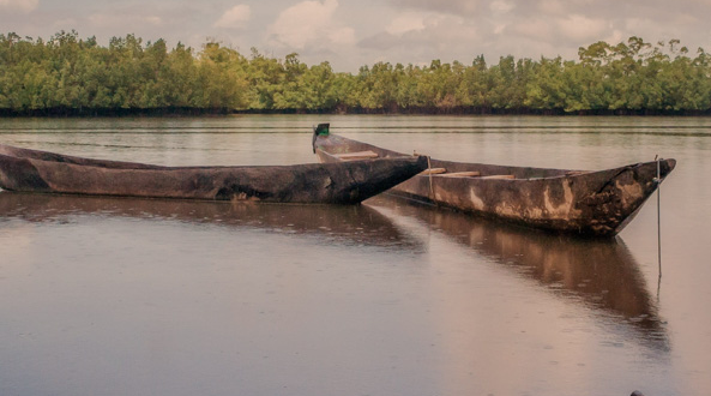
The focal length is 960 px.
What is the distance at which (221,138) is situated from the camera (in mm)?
41837

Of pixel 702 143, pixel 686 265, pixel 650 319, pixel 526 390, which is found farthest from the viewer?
pixel 702 143

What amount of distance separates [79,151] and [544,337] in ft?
79.8

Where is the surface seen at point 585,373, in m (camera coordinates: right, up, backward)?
(1.25, -0.95, -5.21)

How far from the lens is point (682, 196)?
1469 centimetres

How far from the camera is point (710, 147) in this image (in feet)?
96.8

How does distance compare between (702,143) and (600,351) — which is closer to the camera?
(600,351)

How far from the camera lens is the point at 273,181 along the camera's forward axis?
1365cm

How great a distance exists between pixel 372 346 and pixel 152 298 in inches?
86.6

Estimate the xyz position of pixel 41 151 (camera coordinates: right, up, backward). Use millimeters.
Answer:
(-5420, 800, -16863)

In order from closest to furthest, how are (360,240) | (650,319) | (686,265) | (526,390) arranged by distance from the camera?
(526,390), (650,319), (686,265), (360,240)

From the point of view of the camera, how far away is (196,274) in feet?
27.6

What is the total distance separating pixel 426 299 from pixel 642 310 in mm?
1581

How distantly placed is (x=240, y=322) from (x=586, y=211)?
14.7 ft

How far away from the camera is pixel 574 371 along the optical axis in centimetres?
525

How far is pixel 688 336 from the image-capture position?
6.07 m

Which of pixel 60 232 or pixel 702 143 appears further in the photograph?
pixel 702 143

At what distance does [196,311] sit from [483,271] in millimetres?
2758

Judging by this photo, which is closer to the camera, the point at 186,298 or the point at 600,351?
the point at 600,351

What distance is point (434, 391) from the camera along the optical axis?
4936 millimetres

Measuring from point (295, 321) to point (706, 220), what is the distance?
23.4 ft

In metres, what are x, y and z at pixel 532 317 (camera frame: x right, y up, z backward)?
(1.22, -0.82, -6.60)

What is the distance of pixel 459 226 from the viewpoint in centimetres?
1166
